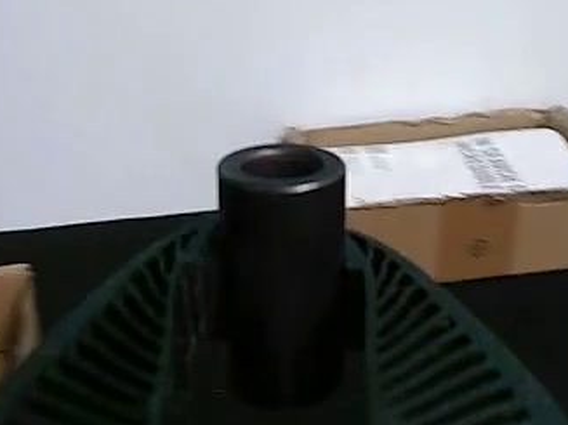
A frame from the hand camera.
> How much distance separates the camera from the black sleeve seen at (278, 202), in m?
Maybe 0.115 m.
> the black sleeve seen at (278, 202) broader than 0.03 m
No
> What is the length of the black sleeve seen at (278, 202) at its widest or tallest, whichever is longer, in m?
Roughly 0.041 m.
